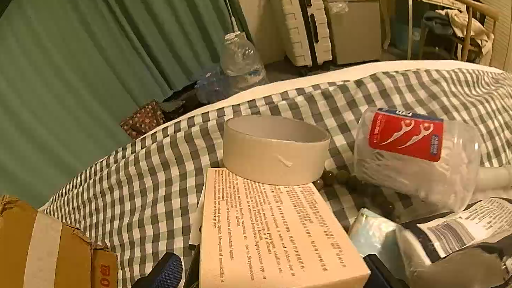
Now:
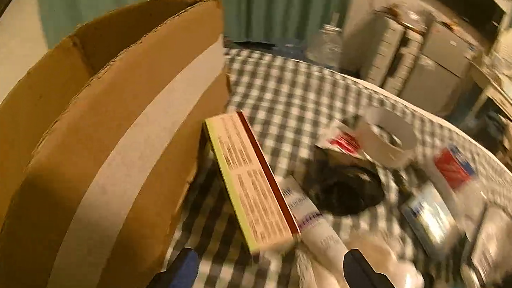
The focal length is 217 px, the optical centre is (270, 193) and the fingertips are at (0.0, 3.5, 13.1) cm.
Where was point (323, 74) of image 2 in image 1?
[171, 137]
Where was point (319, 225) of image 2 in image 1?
out of view
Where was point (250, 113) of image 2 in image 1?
[128, 237]
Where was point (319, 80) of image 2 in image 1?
[171, 147]
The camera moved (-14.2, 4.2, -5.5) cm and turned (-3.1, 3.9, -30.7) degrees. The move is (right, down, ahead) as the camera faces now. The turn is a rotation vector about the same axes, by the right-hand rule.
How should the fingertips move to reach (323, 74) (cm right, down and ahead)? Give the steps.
Same point in image 1: (171, 137)
Lens distortion: too large to triangulate
Depth ~ 25.8 cm
Right of the camera ~ 7.3 cm
Down from the camera ~ -16.2 cm
From the fingertips = (right, down, depth) - fingertips = (7.3, -16.2, 25.8) - (0.0, 3.5, 13.1) = (7.3, -19.7, 12.7) cm
Between the fingers? no
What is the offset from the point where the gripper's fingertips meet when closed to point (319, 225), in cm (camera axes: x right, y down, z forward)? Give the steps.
Same point in image 1: out of view, so can't triangulate
Depth ~ 16.7 cm
Right of the camera = (x - centre x) * depth / focal length = (319 - 270) * 16.7 / 217 = 3.8 cm
Down from the camera = (y - centre y) * depth / focal length = (225 - 193) * 16.7 / 217 = 2.5 cm
From the fingertips = (right, down, depth) - fingertips = (3.8, 2.5, 16.7) - (0.0, 3.5, 13.1) = (3.8, -1.0, 3.6) cm
Between the fingers? no
